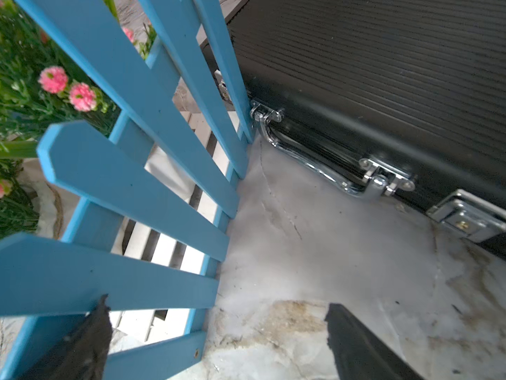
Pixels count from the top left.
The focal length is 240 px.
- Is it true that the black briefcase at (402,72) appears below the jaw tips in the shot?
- No.
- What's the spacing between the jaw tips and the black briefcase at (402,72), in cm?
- 17.8 centimetres.
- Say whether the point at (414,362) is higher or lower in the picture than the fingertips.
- Lower.
